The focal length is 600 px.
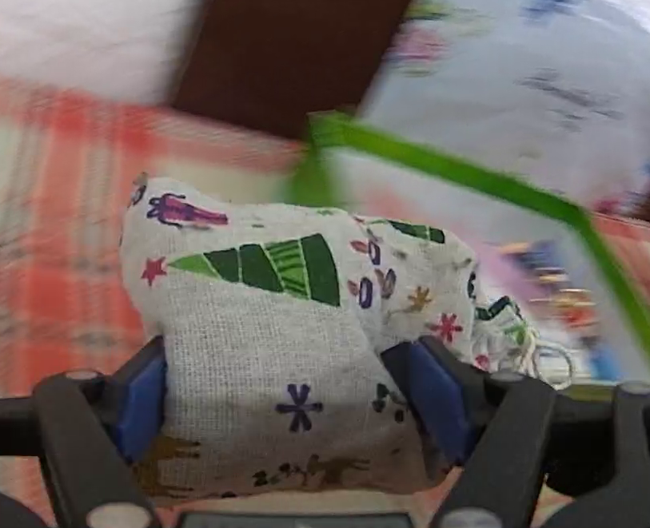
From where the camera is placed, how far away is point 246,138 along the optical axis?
45.8 cm

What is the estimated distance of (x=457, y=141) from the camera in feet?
1.814

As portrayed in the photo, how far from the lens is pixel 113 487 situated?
0.068 metres

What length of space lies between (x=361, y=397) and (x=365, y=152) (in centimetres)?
29.5

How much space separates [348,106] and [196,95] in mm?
128

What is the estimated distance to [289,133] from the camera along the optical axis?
1.610ft

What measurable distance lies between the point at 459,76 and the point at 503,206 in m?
0.123

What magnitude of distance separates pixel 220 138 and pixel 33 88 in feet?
0.484

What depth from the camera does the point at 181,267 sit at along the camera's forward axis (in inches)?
5.50

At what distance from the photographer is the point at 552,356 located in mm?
368

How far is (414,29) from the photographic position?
44.9 cm

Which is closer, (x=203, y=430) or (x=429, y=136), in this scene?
(x=203, y=430)

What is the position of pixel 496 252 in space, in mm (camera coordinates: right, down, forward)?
(122, -7, 414)

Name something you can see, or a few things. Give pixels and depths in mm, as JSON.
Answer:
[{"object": "printed cloth drawstring pouch", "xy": [278, 335], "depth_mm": 138}, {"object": "flowered cushion", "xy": [534, 45], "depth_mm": 496}]

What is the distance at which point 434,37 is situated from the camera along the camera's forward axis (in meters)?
0.461

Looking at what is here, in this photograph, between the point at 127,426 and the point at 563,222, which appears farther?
the point at 563,222

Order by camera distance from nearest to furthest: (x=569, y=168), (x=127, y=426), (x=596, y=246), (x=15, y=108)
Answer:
1. (x=127, y=426)
2. (x=15, y=108)
3. (x=596, y=246)
4. (x=569, y=168)

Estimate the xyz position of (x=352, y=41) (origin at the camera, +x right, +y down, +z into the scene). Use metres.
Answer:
(0.023, -0.174, 0.447)
